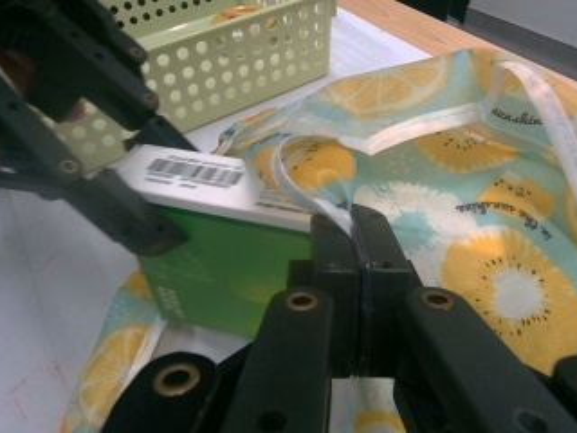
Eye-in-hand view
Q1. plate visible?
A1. no

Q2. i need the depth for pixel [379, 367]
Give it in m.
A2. 0.077 m

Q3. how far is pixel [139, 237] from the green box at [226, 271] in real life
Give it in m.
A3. 0.038 m

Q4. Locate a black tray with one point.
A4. no black tray in view

